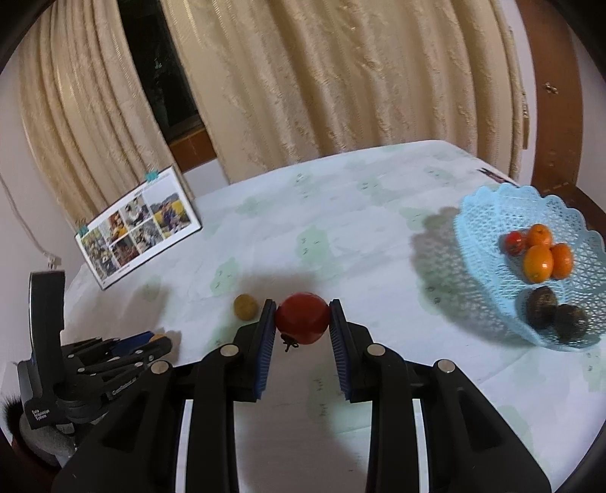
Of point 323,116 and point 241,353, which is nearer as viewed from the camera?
point 241,353

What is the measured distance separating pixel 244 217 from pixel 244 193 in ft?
0.299

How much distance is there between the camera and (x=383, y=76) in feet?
1.569

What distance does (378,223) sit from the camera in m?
0.292

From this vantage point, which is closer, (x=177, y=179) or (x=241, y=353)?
(x=241, y=353)

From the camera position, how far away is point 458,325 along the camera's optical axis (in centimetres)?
15.8

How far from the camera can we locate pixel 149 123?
21.18 inches

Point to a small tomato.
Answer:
(514, 242)

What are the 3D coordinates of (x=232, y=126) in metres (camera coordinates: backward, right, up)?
(-0.608, -0.203, 0.365)

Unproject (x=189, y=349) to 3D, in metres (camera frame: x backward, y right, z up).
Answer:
(-0.218, -0.122, -0.110)

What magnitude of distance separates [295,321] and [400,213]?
9.74 inches

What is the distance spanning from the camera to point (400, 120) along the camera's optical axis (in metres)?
0.658

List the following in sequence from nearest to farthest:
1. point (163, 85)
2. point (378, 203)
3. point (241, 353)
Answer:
point (241, 353) < point (378, 203) < point (163, 85)

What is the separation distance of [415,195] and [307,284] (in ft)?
0.709

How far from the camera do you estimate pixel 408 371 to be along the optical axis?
0.217 feet

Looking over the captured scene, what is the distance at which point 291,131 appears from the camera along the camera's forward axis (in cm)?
57.4

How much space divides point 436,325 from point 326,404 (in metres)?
0.111

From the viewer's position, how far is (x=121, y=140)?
499 mm

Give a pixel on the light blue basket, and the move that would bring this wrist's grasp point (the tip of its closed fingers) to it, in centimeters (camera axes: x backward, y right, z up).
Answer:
(489, 212), offset (-7.0, 21.4, 7.8)

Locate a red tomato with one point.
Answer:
(302, 317)
